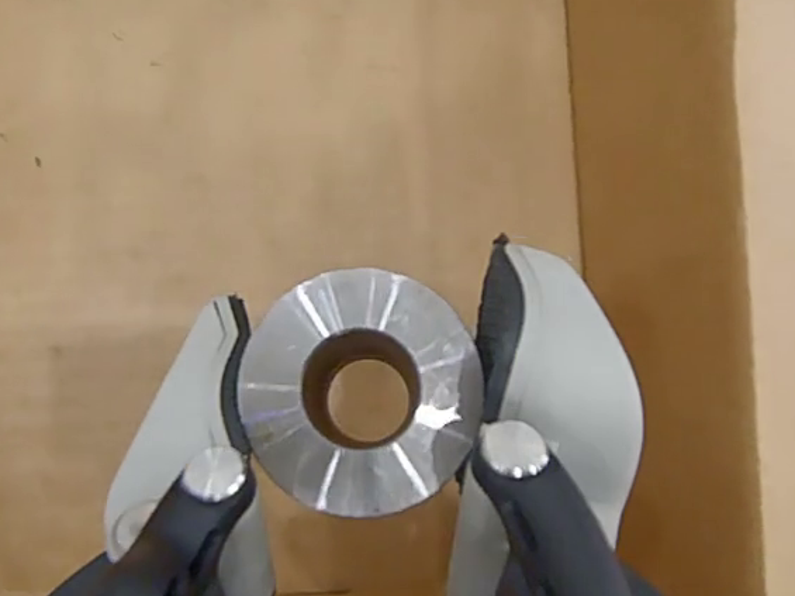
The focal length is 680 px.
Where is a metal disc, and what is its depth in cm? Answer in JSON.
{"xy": [332, 320], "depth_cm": 11.3}
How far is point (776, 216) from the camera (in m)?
0.137
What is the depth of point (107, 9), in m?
0.187
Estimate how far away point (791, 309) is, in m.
0.138
